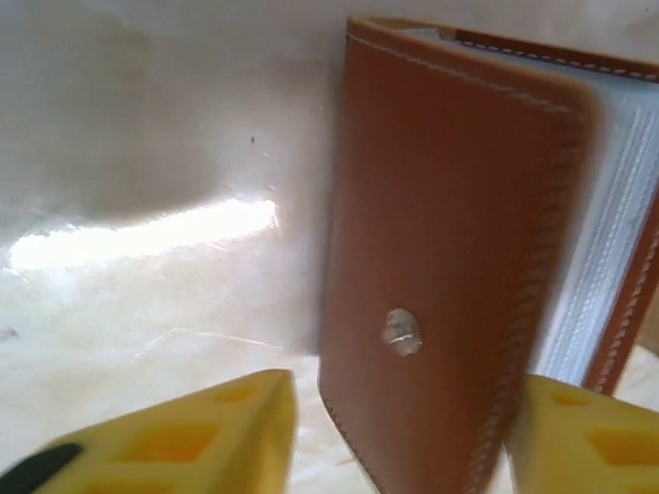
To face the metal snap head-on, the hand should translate 0.000 meters right and 0.004 meters up.
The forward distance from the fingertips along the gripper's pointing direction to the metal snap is 0.014 meters.
